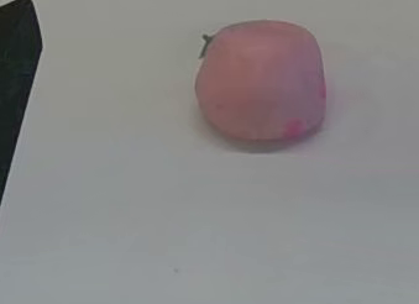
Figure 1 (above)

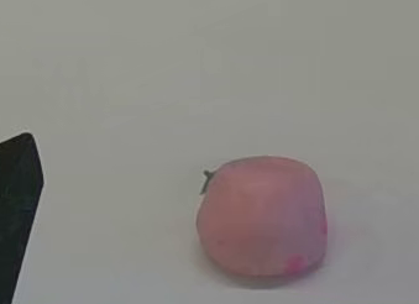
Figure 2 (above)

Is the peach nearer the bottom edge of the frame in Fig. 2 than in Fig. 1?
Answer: yes
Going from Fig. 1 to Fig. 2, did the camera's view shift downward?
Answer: no
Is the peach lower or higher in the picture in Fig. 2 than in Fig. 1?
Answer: lower
